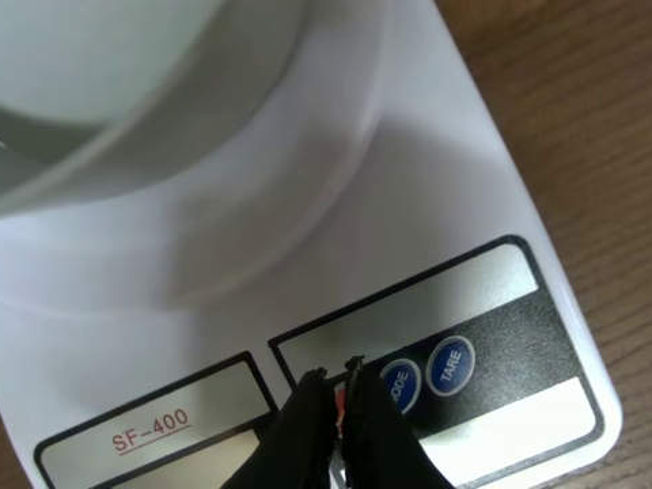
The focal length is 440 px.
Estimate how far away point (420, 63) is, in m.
0.108
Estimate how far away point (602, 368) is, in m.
0.107
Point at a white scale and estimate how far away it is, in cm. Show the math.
Pixel: (148, 345)
Endpoints: (13, 443), (528, 194)
Size in the image = √((528 - 13)² + (443 - 194)²) = 572 px
Actual size ≈ 15.0 cm
Distance = focal length · actual size / size in the image = 440 · 15.0 / 572 = 11.5 cm
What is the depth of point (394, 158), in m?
0.108
